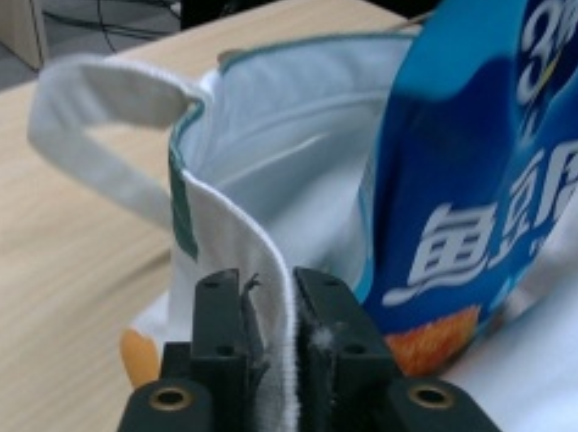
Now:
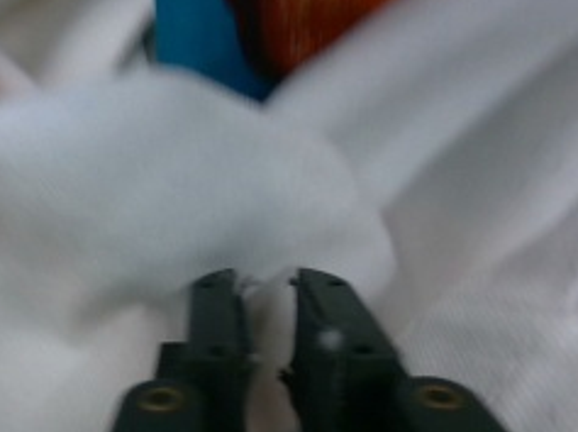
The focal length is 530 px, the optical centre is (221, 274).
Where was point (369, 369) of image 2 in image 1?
on the gripper
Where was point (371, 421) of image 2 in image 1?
on the gripper
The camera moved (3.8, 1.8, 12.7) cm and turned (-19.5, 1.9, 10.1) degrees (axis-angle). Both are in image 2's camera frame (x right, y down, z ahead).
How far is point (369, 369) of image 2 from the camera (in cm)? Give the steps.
Match in image 1: it moves with the camera, so can't triangulate
Depth by eye ≈ 7.4 cm
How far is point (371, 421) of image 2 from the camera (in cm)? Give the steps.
Match in image 1: it moves with the camera, so can't triangulate
Depth by eye ≈ 7.5 cm
